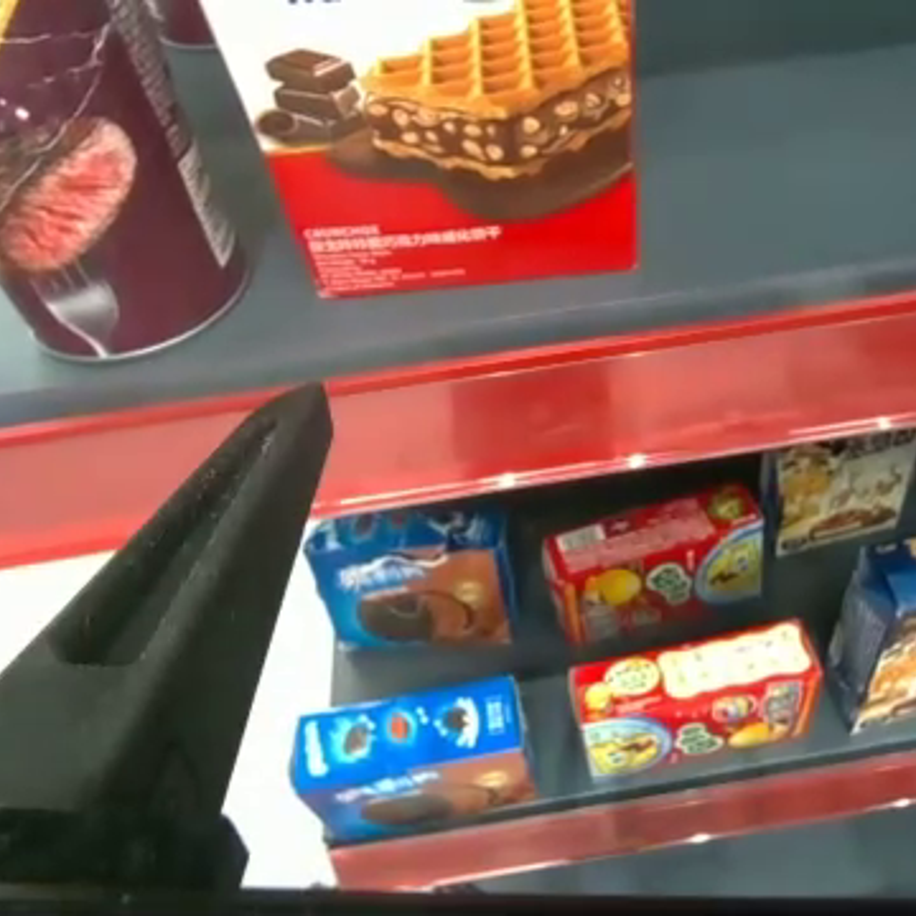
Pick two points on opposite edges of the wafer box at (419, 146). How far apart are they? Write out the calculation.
Actual span: about 9.2 cm
Endpoints: (265, 149), (631, 143)
Apparent span = sqrt((631 - 265)^2 + (149 - 143)^2) = 366 px
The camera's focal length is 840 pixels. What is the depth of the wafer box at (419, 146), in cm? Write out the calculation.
Distance from the camera = focal length * actual span / apparent span = 840 * 9.2 / 366 = 21.1 cm
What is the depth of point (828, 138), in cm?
28.5
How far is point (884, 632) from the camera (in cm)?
45.3
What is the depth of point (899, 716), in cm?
52.8
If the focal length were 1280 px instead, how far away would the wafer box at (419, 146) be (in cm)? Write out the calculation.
Distance from the camera = focal length * actual span / apparent span = 1280 * 9.2 / 366 = 32.2 cm
